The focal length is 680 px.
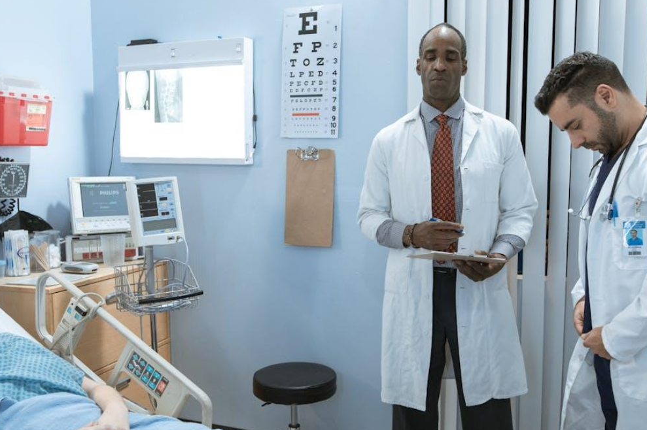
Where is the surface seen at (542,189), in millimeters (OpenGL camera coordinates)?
(796, 93, -2530)

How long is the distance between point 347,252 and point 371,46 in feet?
2.82

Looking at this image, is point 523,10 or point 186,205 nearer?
point 523,10

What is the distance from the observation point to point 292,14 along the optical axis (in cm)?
289

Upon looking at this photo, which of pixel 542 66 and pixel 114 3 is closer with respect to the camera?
pixel 542 66

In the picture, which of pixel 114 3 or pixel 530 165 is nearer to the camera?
pixel 530 165

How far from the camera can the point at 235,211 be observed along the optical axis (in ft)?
10.1

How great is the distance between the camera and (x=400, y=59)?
2751 mm

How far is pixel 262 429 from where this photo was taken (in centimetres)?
312

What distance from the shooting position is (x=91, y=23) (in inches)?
129

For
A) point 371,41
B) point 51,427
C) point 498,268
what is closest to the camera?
point 51,427

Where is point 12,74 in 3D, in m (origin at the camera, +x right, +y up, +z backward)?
(-1.31, 0.59, -2.81)

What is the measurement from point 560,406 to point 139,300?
1.62m

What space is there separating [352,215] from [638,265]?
126 cm

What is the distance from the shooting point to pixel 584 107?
1970mm

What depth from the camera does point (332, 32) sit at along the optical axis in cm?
283

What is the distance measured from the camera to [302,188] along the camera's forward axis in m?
2.93

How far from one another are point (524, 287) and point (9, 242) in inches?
79.4

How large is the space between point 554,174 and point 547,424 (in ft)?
3.14

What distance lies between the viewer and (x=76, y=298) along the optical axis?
2177 millimetres

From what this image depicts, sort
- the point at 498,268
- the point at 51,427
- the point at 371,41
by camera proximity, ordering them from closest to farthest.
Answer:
1. the point at 51,427
2. the point at 498,268
3. the point at 371,41

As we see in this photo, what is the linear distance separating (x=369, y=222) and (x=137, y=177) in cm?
133

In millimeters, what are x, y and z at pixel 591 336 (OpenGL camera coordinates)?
(759, -347, -1956)
